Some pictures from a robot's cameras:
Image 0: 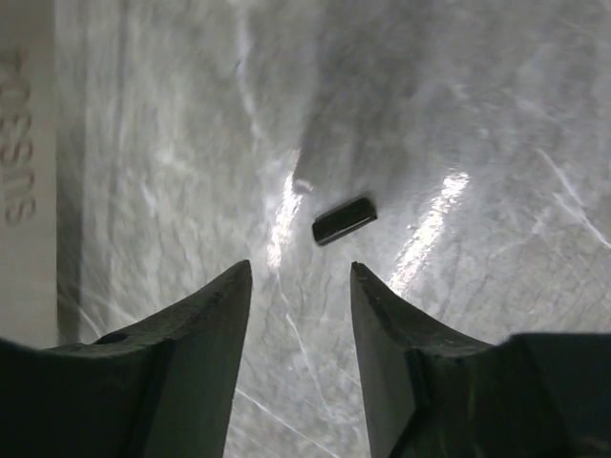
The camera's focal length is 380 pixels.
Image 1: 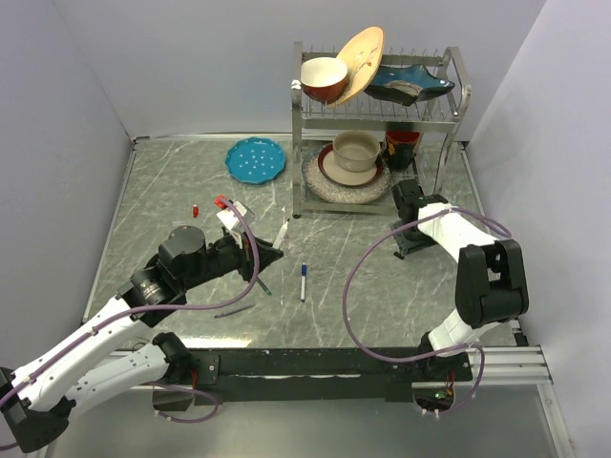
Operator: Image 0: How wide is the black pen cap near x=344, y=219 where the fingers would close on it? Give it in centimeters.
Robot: 1.4
